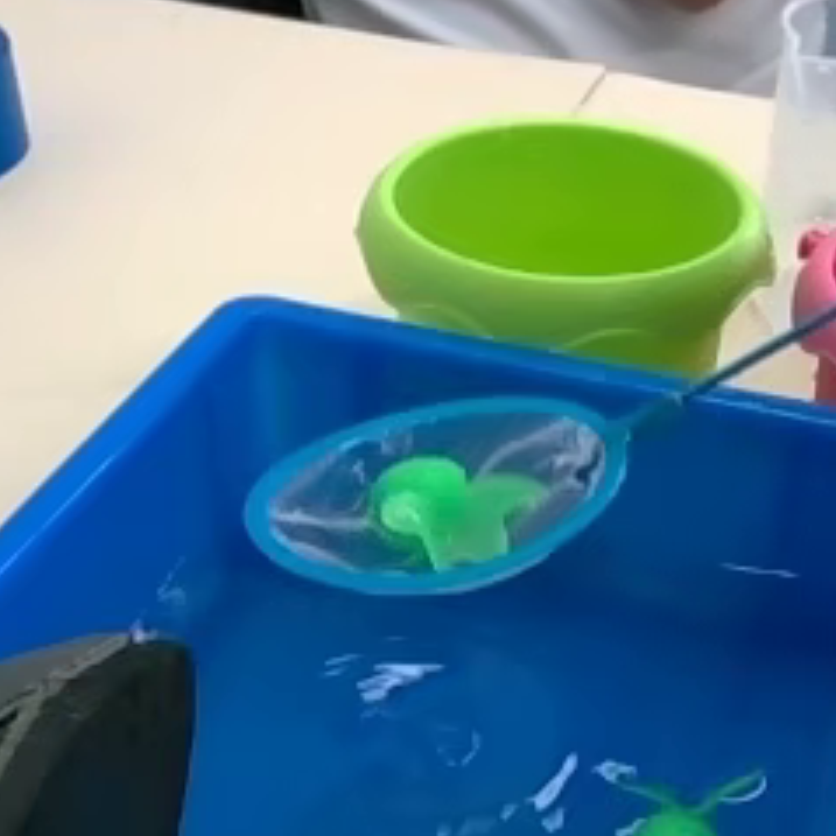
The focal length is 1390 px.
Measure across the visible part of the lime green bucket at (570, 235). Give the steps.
True size ≈ 10.8 cm
Edge pixels: (370, 195), (768, 276)
Apparent size = √((768 − 370)² + (276 − 195)²) = 406 px
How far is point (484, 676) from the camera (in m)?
0.342
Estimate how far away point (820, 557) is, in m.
0.337
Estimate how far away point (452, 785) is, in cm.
31.3
